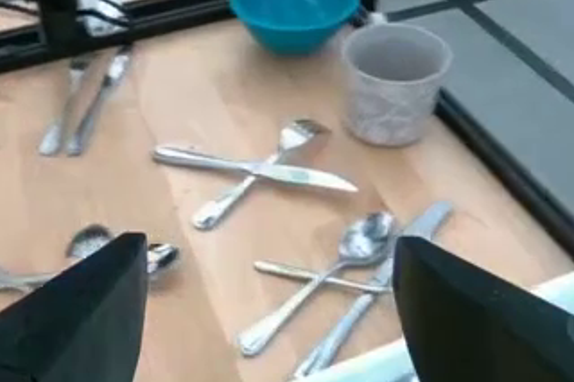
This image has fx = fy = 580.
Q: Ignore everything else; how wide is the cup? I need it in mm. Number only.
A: 88
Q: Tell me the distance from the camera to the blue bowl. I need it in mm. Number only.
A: 759
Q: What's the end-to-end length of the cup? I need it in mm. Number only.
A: 127
